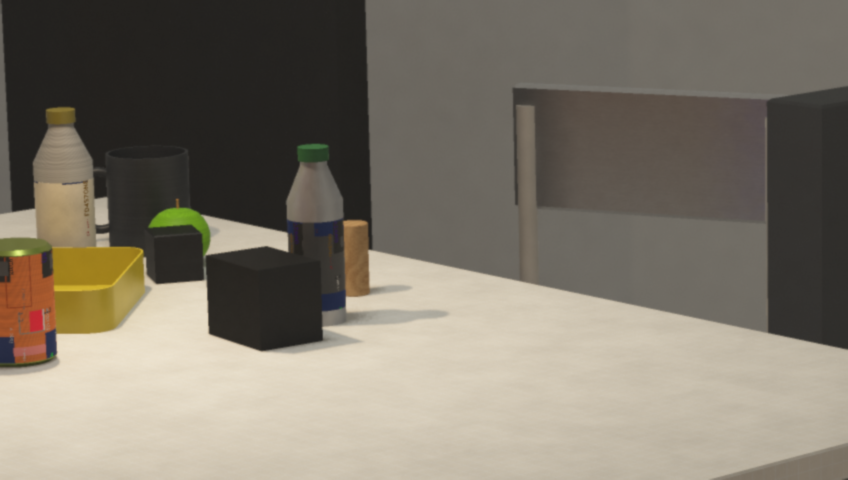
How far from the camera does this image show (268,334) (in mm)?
2996

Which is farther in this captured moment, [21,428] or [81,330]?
[81,330]

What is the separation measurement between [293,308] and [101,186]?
183.0 cm

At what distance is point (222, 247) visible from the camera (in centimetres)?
350.3

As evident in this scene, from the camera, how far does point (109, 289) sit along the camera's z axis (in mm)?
3096

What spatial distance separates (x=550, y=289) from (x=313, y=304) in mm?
320

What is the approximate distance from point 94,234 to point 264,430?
69.2cm

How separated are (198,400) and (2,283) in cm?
24.8

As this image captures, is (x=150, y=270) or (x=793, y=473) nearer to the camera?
(x=793, y=473)

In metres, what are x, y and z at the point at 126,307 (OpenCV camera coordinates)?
(-0.295, 0.067, 3.170)

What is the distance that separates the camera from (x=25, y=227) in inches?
143.73

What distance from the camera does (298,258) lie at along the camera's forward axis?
303.0cm

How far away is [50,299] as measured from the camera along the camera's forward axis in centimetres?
296.5

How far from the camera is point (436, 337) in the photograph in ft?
9.958

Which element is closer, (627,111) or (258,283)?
(258,283)

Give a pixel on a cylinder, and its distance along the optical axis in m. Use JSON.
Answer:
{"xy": [356, 258], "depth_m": 3.220}

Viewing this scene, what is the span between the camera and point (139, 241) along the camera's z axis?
11.334 ft

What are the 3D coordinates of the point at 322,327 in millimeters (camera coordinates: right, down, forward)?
(-96, 83, 3029)
